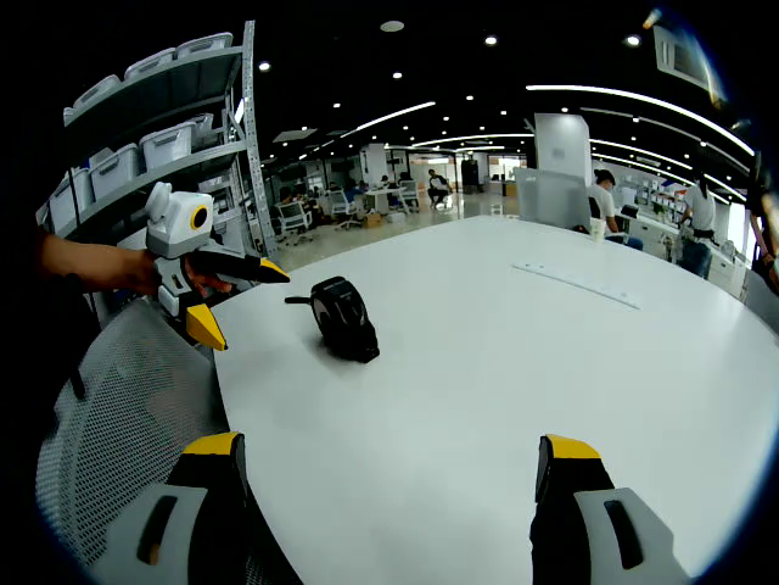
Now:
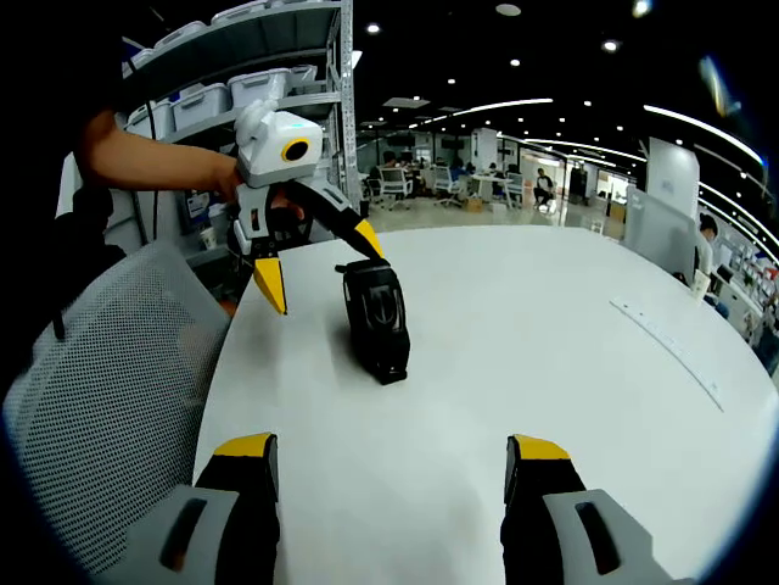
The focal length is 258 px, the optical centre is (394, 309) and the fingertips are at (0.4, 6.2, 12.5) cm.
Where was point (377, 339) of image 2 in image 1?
[353, 331]
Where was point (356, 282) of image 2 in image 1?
[326, 296]
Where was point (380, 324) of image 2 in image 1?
[354, 319]
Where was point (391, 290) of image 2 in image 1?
[353, 294]
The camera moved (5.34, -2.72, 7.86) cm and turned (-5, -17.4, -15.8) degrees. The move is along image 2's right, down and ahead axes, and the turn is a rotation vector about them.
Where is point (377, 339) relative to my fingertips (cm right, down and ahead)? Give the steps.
In image 1: (353, 331)
Lens distortion: small
With the camera's turn undone = (353, 331) rotated by (5, 17.4, 15.8) degrees = (430, 307)
Disparity in x = 430 - 377 = 53 px
Pixels from centre = 430 - 394 = 36 px
Depth = (focal length * move right - pixels from centre * move ahead) / disparity = (258 * 5.34 - 36 * 7.86) / 53 = (1377.72 - 282.96) / 53 = 1094.76 / 53 = 20.7 cm
Right of the camera = (x - centre x) * depth / focal length = (377 - 394) * 20.7 / 258 = -1.4 cm
Down from the camera = (y - centre y) * depth / focal length = (339 - 309) * 20.7 / 258 = 2.4 cm
Offset = (right, down, depth) - fingertips = (-1.4, 2.4, 20.7) - (0.4, 6.2, 12.5) = (-1.8, -3.8, 8.2) cm
Between the fingers? no
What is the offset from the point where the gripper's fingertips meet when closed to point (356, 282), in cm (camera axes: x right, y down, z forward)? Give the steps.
In image 1: (326, 296)
Lens distortion: small
With the camera's turn undone = (326, 296) rotated by (5, 17.4, 15.8) degrees = (414, 267)
Disparity in x = 414 - 356 = 58 px
Pixels from centre = 414 - 394 = 20 px
Depth = (focal length * move right - pixels from centre * move ahead) / disparity = (258 * 5.34 - 20 * 7.86) / 58 = (1377.72 - 157.2) / 58 = 1220.52 / 58 = 21.0 cm
Right of the camera = (x - centre x) * depth / focal length = (356 - 394) * 21.0 / 258 = -3.1 cm
Down from the camera = (y - centre y) * depth / focal length = (282 - 309) * 21.0 / 258 = -2.2 cm
Offset = (right, down, depth) - fingertips = (-3.1, -2.2, 21.0) - (0.4, 6.2, 12.5) = (-3.5, -8.4, 8.5) cm
Between the fingers? no
